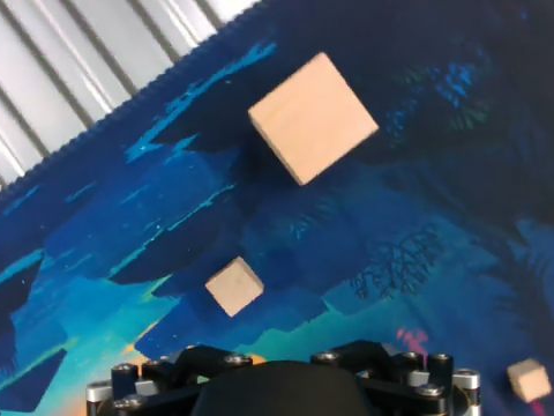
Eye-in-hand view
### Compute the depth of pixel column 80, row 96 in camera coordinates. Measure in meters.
0.396 meters

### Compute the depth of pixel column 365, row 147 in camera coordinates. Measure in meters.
0.407 meters

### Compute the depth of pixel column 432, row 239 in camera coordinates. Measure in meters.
0.411 meters

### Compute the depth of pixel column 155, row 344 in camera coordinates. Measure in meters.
0.403 meters

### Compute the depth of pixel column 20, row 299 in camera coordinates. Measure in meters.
0.397 meters

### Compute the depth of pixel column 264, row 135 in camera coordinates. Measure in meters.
0.353 meters

